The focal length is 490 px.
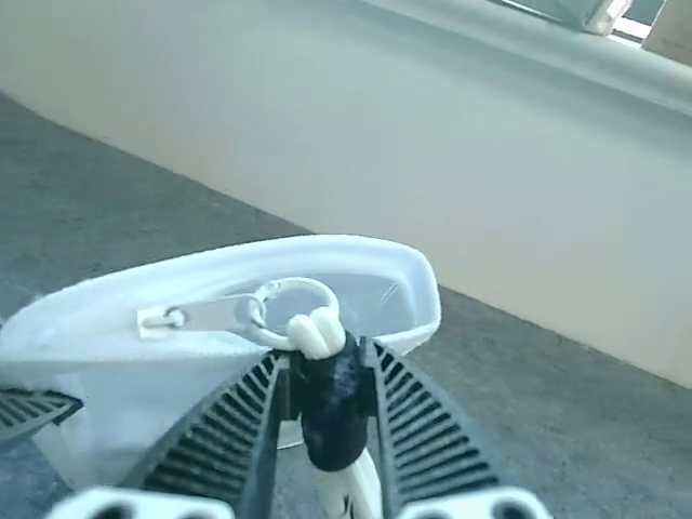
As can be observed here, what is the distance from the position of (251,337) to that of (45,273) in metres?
0.33

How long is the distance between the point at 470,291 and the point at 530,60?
227mm

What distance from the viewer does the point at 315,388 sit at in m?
0.11

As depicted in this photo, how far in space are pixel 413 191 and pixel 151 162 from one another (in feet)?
1.04

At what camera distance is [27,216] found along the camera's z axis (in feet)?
1.43

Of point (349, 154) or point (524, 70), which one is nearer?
point (524, 70)

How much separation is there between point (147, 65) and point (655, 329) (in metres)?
0.58

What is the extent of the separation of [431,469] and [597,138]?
1.353 ft

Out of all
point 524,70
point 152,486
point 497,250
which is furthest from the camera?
point 497,250

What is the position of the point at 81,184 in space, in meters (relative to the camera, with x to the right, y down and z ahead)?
(-0.282, -0.077, 0.501)

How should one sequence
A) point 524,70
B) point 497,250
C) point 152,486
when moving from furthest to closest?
point 497,250
point 524,70
point 152,486

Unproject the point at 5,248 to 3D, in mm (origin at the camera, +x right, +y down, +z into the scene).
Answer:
(-286, -10, 397)

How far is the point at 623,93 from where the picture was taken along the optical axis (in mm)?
394

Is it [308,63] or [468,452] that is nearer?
[468,452]

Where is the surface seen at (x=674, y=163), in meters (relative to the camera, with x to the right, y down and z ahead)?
(0.269, -0.082, 0.415)

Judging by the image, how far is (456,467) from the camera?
8.3cm

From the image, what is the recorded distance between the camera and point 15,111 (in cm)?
60.0

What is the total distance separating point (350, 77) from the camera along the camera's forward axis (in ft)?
1.50

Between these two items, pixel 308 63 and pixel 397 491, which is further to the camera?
pixel 308 63

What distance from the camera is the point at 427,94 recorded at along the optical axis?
44.3 centimetres

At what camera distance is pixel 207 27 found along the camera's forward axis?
0.48m

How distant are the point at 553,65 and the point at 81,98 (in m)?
0.50

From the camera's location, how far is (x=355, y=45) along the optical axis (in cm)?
44.4
